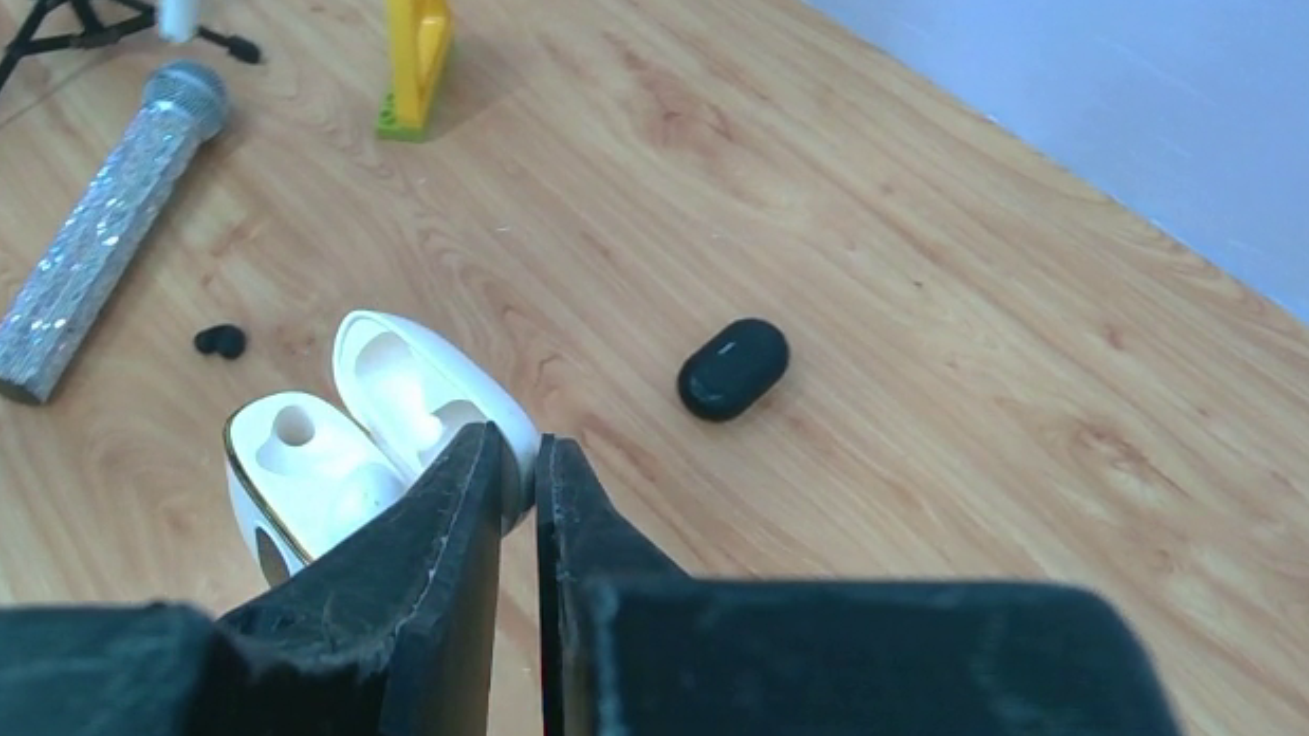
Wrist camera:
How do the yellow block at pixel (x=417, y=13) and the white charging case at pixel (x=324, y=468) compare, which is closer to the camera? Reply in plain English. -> Between the yellow block at pixel (x=417, y=13) and the white charging case at pixel (x=324, y=468), the lens is nearest to the white charging case.
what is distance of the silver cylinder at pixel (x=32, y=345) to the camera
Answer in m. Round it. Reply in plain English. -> From the viewpoint of this photo, the silver cylinder at pixel (x=32, y=345) is 0.46 m away.
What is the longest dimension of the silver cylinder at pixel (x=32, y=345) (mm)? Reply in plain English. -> Judging from the image, the silver cylinder at pixel (x=32, y=345) is about 225 mm long.
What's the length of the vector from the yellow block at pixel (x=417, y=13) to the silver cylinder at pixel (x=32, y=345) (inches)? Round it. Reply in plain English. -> Measured in 3D, the distance from the yellow block at pixel (x=417, y=13) to the silver cylinder at pixel (x=32, y=345) is 11 in.
